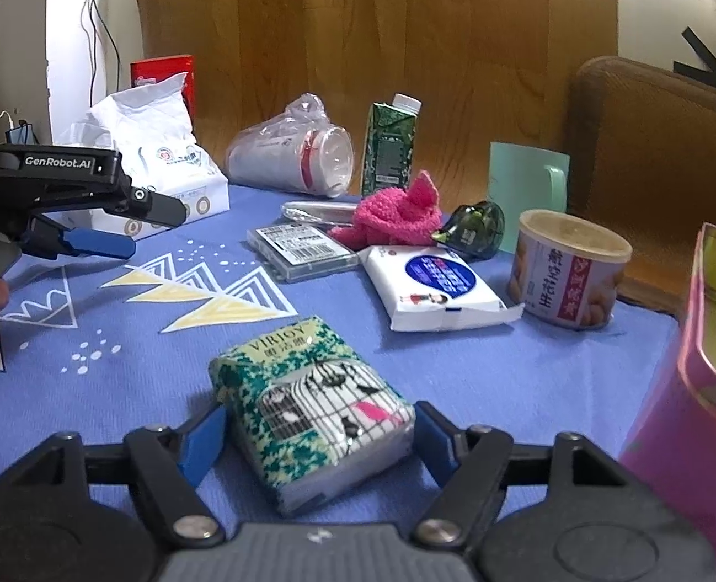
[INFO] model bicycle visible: False
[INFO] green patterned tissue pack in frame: True
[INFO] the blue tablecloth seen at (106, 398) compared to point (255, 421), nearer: Point (255, 421)
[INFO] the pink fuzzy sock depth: 11.2 in
